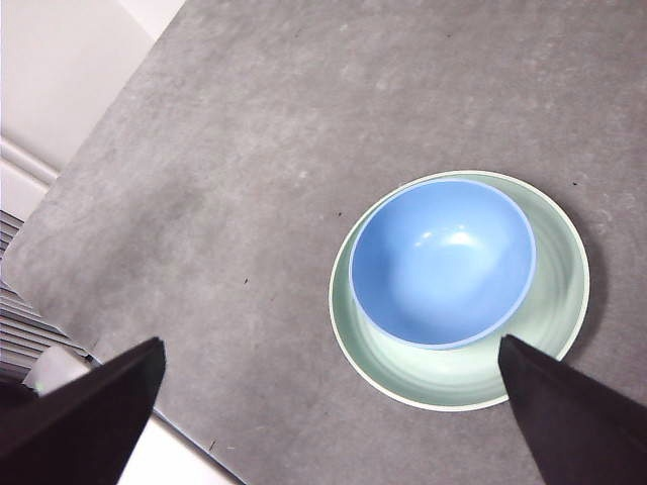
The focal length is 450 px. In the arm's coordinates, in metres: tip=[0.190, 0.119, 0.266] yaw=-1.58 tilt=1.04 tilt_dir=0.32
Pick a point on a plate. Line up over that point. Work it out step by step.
Plate: pixel (561, 304)
Going straight down, the gripper lands at: (505, 468)
Error right in the picture: about 0.061 m
Error up in the picture: about 0.104 m
Picture right, in the arm's axes = (cos(yaw), sin(yaw)) = (cos(-1.58), sin(-1.58)) = (-0.009, -1.000)
Picture up, in the arm's axes = (-sin(yaw), cos(yaw)) = (1.000, -0.009)
Move = error right * picture right + error up * picture up = 0.061 * (-0.009, -1.000) + 0.104 * (1.000, -0.009) = (0.103, -0.062) m
New position = tip + move = (0.190, 0.119) + (0.103, -0.062) = (0.293, 0.057) m
Distance to move = sqrt(0.103^2 + (-0.062)^2) = 0.120 m
Lined up before the move (within 0.02 m)? 0.120 >= 0.02, so no
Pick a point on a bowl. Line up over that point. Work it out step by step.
Bowl: pixel (442, 261)
Going straight down, the gripper lands at: (505, 468)
Error right in the picture: about -0.018 m
Error up in the picture: about 0.158 m
Picture right, in the arm's axes = (cos(yaw), sin(yaw)) = (cos(-1.58), sin(-1.58)) = (-0.009, -1.000)
Picture up, in the arm's axes = (-sin(yaw), cos(yaw)) = (1.000, -0.009)
Move = error right * picture right + error up * picture up = -0.018 * (-0.009, -1.000) + 0.158 * (1.000, -0.009) = (0.158, 0.017) m
New position = tip + move = (0.190, 0.119) + (0.158, 0.017) = (0.348, 0.136) m
Distance to move = sqrt(0.158^2 + 0.017^2) = 0.159 m
Lined up before the move (within 0.02 m)? 0.159 >= 0.02, so no
